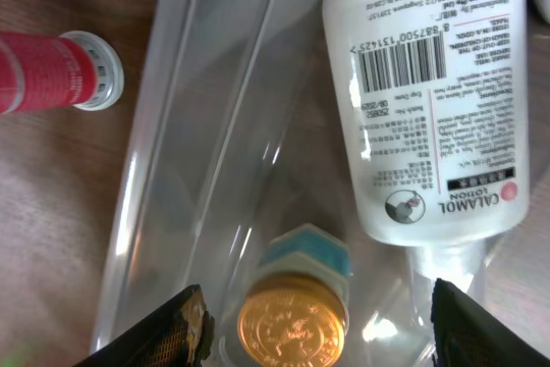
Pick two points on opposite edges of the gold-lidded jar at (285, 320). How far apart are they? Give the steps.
Real size ≈ 3.9 cm
Opposite edges: (238, 320), (346, 320)
Size in pixels = 346 - 238 = 108 px
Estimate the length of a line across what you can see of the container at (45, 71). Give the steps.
Real size ≈ 2.7 cm
Opposite edges: (52, 37), (52, 107)
Size in pixels = 107 - 37 = 70 px
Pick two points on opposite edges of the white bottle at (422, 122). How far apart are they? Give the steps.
Real size ≈ 6.0 cm
Opposite edges: (343, 124), (527, 120)
Size in pixels = √((527 - 343)² + (124 - 120)²) = 184 px
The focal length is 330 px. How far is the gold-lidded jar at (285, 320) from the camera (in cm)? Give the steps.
Distance = focal length × real size / size in pixels = 330 × 3.9 / 108 = 11.9 cm
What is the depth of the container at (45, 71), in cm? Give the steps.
Distance = focal length × real size / size in pixels = 330 × 2.7 / 70 = 12.7 cm
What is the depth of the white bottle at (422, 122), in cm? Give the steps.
Distance = focal length × real size / size in pixels = 330 × 6.0 / 184 = 10.8 cm
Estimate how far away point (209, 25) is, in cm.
14.2
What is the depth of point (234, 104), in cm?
15.1
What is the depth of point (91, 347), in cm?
21.4
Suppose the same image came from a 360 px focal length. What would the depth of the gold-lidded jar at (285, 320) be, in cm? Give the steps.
Distance = focal length × real size / size in pixels = 360 × 3.9 / 108 = 13.0 cm
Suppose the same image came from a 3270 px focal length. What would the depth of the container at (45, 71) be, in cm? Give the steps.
Distance = focal length × real size / size in pixels = 3270 × 2.7 / 70 = 126.1 cm
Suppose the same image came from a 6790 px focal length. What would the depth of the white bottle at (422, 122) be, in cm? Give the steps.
Distance = focal length × real size / size in pixels = 6790 × 6.0 / 184 = 221.4 cm
